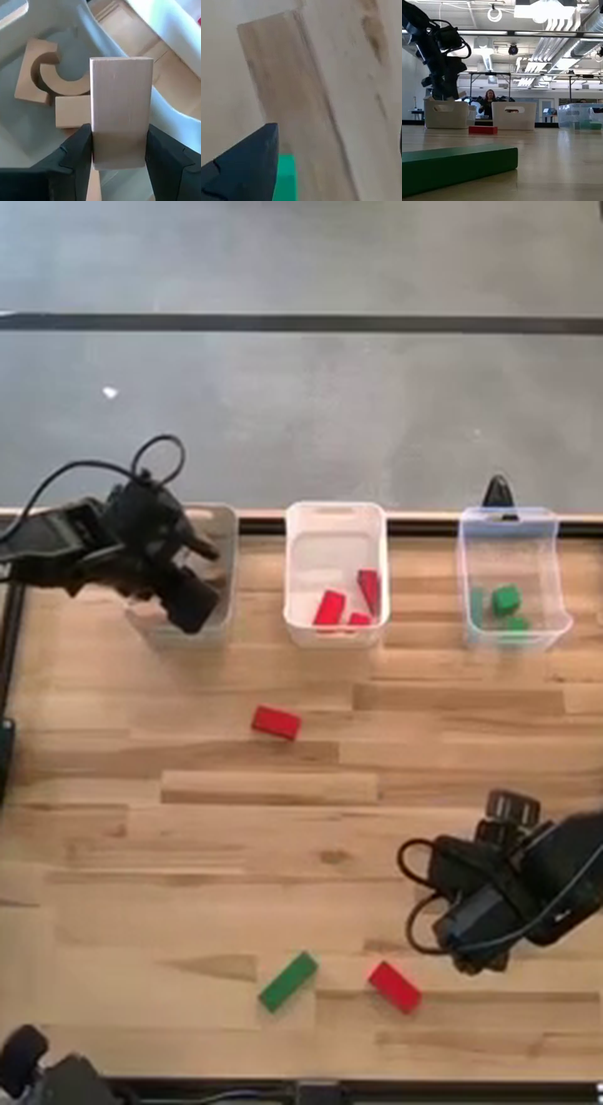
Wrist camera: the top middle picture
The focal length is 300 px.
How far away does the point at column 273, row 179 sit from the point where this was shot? 9.7cm.
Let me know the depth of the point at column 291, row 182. 17.7cm.
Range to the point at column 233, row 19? 17.8cm.
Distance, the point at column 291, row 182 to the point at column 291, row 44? 8.3cm.
